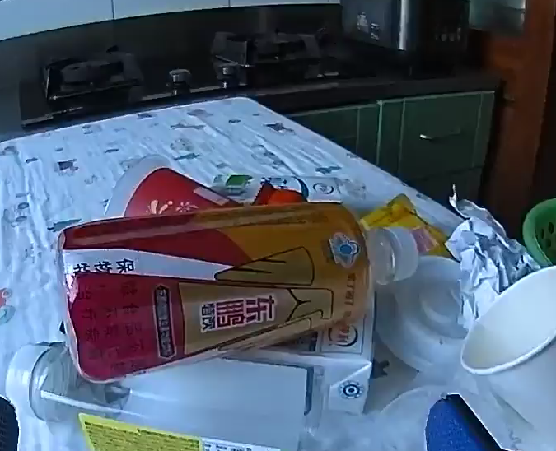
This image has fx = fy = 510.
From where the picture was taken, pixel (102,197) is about 0.497 m away.
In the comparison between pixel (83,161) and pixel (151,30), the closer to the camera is pixel (83,161).
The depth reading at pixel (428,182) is 1.215 m.
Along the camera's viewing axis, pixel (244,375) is 0.252 m out.
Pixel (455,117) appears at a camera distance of 1.162 m.
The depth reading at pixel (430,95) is 1.099 m.
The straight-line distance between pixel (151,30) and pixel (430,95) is 0.723 m.
